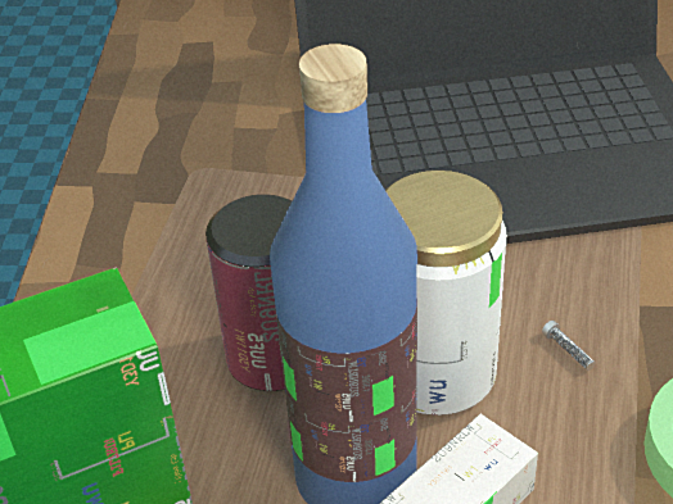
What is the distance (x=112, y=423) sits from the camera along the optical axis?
22.18 inches

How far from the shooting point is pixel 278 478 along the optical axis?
724mm

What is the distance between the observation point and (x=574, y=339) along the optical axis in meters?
0.80

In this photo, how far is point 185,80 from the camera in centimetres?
105.3

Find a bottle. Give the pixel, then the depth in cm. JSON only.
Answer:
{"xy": [346, 304], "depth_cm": 57.2}

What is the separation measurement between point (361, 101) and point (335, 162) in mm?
32

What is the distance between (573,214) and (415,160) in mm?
136

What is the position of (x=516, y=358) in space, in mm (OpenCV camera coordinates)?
(123, 73, 788)

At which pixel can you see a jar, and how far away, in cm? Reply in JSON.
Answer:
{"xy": [455, 285], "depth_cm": 66.9}

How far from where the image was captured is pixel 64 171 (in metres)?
0.96

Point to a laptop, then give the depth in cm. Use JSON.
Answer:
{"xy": [520, 81], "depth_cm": 100.7}

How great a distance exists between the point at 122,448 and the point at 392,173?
408mm

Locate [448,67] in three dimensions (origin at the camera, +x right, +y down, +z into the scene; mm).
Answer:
(98, -161, 1013)

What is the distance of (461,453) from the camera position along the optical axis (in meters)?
0.68

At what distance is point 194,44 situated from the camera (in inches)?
43.17

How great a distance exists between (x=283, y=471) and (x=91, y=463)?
17.9 cm

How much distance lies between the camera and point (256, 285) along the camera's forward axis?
0.70 meters
